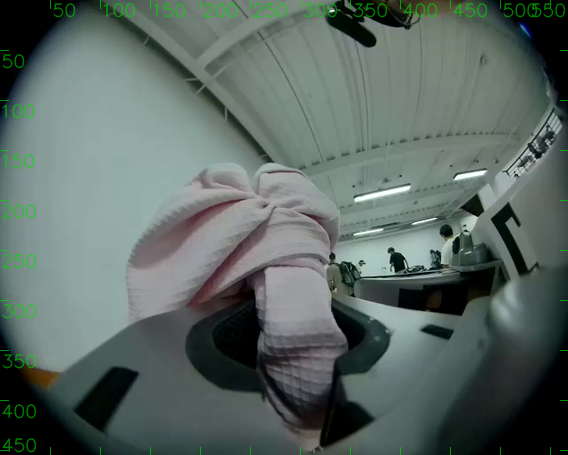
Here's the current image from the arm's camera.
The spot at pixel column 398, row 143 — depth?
1294 millimetres

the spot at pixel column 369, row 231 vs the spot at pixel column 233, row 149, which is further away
the spot at pixel column 369, row 231

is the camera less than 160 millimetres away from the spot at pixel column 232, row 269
yep

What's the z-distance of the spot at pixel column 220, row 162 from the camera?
900 millimetres

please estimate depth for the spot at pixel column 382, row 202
2725 millimetres

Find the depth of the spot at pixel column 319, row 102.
1001 millimetres

